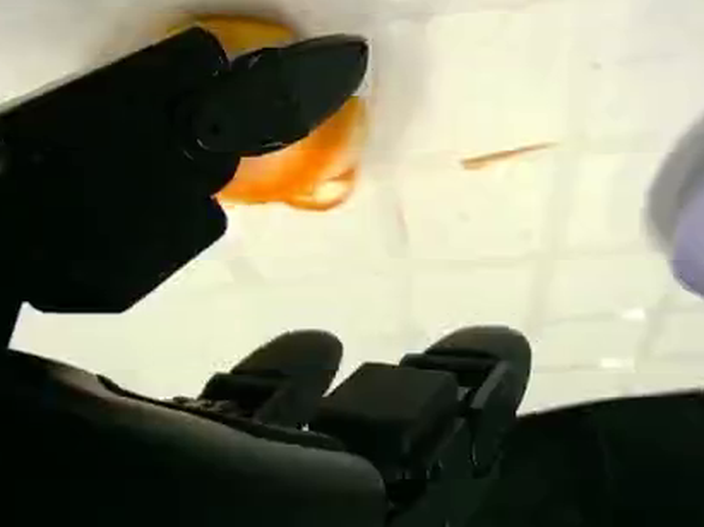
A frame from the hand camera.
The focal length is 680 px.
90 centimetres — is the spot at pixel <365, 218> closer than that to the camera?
Yes
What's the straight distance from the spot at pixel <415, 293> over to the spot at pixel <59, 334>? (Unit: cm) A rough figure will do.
It comes to 23 centimetres.
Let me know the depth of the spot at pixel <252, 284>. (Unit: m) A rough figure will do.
About 0.39 metres from the camera.
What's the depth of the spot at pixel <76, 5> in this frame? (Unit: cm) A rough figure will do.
It's roughly 24 centimetres from the lens.
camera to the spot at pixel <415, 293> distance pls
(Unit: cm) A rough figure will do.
It's roughly 41 centimetres from the lens.
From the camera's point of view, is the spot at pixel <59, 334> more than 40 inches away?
No
